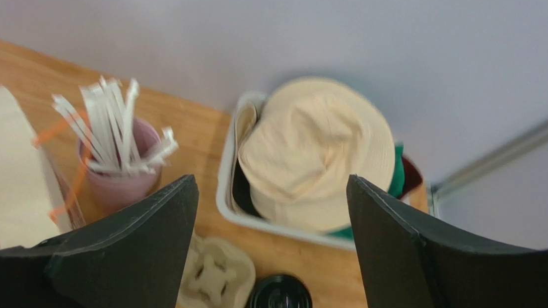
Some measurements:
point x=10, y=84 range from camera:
58.5 cm.
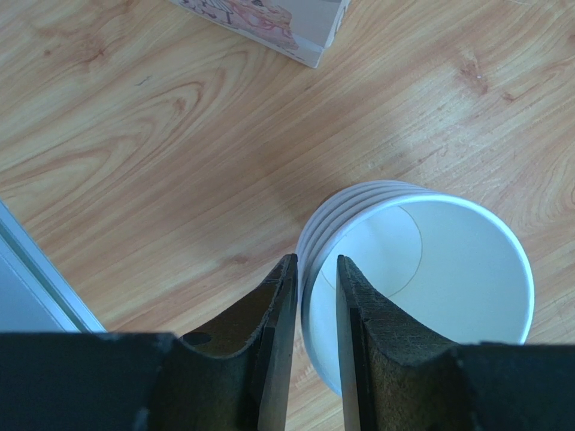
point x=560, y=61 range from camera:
26.0 cm.
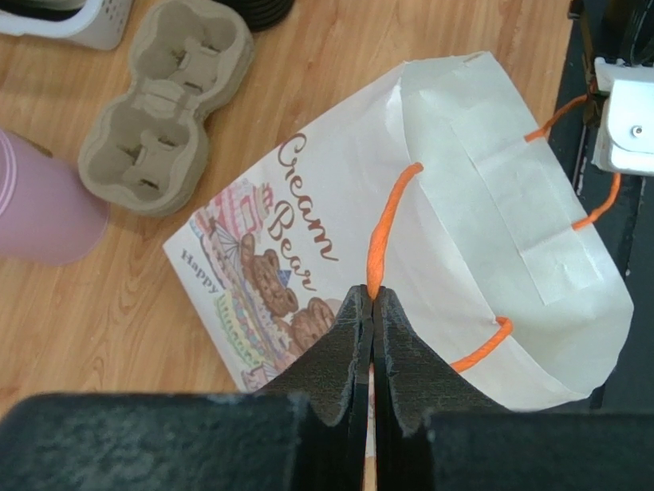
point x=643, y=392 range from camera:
46.5 cm.
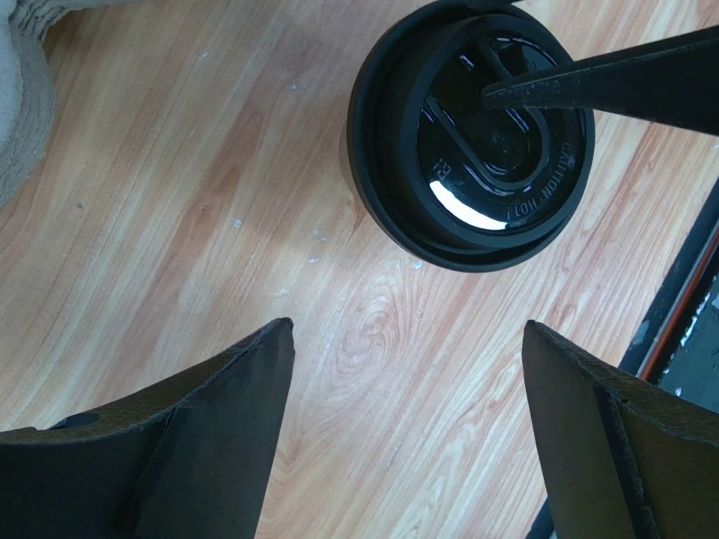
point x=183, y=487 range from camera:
8.0 cm.
